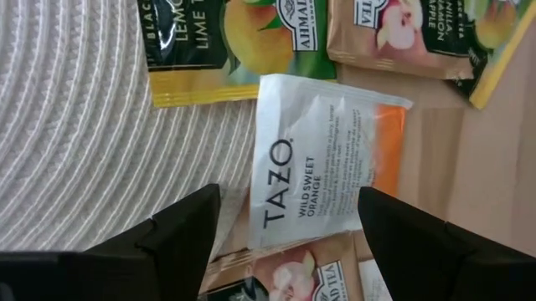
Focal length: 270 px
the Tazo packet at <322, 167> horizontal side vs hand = right
